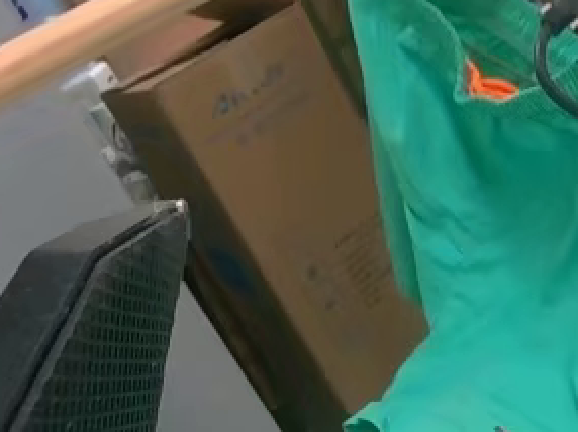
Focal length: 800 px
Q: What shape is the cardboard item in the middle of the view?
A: A tall rectangular box
Q: Compute the depth of the surface at (435, 356) in camera coordinates.
A: 42.1 centimetres
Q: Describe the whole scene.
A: A green piece of clothing with a bit of orange at its top hangs on the right, and a large brown cardboard box leans at an angle behind it. A dark gripper finger with a textured pad reaches in from the lower left, in front of a pale grey surface. A light wooden-looking bar crosses the top left corner.
Q: dist the surface at (479, 160) to the shorts seen at (554, 334)?
A: 9.9 centimetres
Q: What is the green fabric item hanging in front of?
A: It is hanging in front of the brown cardboard box.
